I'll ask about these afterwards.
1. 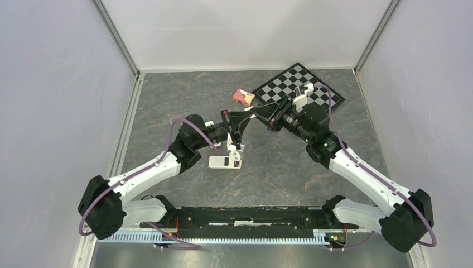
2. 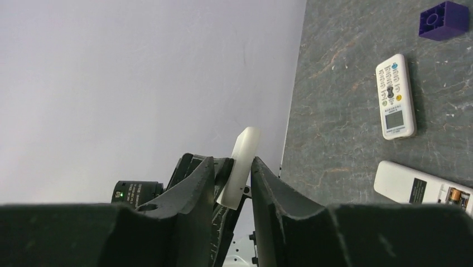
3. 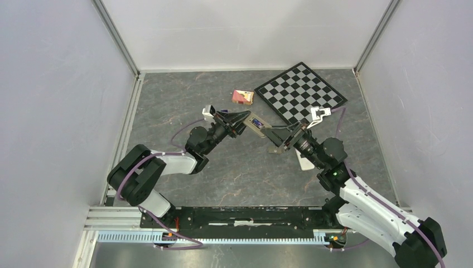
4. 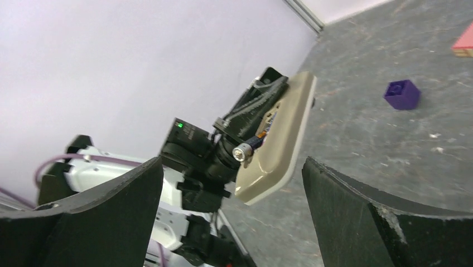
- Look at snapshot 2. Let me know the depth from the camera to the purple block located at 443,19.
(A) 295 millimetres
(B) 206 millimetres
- (A) 295 millimetres
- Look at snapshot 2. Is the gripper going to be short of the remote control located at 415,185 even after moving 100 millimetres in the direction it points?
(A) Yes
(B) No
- (B) No
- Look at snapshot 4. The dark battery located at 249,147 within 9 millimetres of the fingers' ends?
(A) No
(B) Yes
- (A) No
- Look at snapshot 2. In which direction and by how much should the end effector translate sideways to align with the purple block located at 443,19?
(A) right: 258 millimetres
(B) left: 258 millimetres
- (A) right: 258 millimetres
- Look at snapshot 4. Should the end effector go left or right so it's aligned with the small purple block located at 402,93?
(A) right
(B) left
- (A) right
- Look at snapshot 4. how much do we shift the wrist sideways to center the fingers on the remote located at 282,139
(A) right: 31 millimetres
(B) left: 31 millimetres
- (A) right: 31 millimetres
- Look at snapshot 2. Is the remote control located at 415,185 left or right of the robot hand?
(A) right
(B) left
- (A) right
